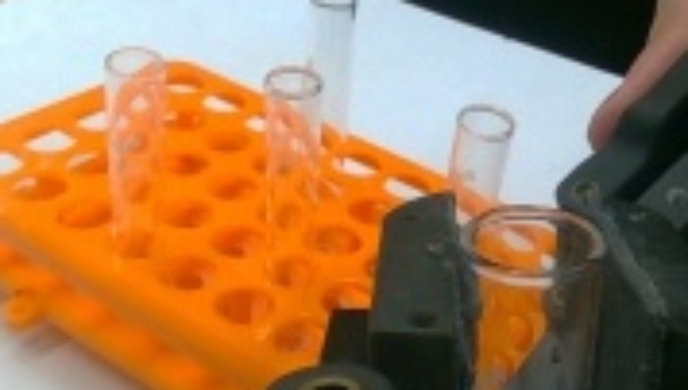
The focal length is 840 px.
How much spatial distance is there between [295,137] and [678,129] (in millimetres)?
111

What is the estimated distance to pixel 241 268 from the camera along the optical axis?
26.5cm

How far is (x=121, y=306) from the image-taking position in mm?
256

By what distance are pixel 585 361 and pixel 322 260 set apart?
7.30 inches

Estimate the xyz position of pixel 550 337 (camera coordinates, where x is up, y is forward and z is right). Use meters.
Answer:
(-0.015, 0.085, 0.022)

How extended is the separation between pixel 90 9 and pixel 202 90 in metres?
0.208

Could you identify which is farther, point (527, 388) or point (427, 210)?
point (427, 210)

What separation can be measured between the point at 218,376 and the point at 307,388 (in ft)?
0.633

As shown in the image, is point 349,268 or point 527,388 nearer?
point 527,388

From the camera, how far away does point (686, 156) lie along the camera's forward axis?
0.452 feet

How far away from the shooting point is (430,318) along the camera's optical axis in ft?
0.269

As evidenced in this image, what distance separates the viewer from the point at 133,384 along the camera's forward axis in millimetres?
286

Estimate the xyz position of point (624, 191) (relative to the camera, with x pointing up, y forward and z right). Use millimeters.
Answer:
(1, 139, 48)

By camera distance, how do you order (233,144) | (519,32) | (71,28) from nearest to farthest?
(233,144) → (71,28) → (519,32)

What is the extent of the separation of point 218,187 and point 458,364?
23.3 cm

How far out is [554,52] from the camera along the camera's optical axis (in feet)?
3.921

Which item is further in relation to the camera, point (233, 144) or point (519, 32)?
point (519, 32)

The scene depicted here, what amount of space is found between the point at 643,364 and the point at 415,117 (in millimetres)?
382

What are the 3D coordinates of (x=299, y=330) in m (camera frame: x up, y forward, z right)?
(-0.040, 0.246, -0.012)

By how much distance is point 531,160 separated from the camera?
426mm

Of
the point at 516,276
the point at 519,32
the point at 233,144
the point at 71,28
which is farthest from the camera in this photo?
the point at 519,32

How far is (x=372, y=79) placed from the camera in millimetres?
488

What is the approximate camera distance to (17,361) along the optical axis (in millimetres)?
291
